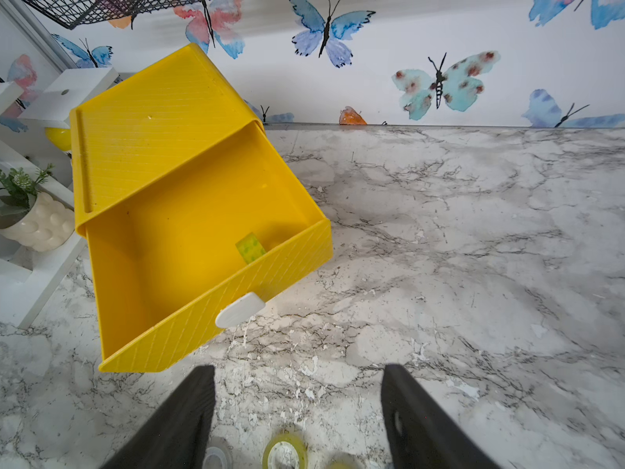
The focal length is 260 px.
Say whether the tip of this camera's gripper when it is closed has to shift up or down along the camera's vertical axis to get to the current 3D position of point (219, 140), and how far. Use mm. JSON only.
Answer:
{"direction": "up", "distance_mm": 129}

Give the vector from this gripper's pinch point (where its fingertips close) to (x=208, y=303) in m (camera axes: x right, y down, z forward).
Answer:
(-0.066, -0.005, 0.085)

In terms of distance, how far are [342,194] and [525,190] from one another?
0.882ft

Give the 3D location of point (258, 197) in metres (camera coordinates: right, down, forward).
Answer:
(-0.060, -0.038, 0.283)

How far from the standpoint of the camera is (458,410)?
0.304 m

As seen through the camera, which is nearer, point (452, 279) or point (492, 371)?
point (492, 371)

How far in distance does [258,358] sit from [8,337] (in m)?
0.469

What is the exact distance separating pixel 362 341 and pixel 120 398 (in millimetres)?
349

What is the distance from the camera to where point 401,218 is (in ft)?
1.399

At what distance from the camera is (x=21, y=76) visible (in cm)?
50.6

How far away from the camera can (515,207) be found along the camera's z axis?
0.408 metres

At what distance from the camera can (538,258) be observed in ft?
1.214

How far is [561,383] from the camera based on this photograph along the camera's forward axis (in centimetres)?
30.5

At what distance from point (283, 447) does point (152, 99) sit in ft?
1.332

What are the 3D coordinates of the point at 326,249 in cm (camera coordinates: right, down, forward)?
(1.1, 1.2, 22.1)

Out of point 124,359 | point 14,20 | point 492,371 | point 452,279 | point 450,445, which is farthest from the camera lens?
point 14,20

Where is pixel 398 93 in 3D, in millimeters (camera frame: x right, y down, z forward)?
(156, -242, 499)

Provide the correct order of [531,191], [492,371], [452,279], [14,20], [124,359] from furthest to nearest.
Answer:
[14,20]
[531,191]
[452,279]
[492,371]
[124,359]

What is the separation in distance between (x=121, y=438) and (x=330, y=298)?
33.0cm

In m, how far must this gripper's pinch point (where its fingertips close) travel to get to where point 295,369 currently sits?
0.273

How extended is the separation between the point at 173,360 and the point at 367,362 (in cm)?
22.9

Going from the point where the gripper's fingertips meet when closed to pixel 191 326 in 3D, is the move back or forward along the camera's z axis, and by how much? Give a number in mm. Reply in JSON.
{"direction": "forward", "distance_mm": 95}

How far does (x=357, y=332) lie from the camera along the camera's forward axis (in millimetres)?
355

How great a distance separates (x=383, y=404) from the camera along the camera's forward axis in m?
0.097

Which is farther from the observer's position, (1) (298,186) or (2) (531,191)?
(2) (531,191)

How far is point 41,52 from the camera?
529 mm

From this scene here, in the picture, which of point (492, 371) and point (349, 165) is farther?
point (349, 165)
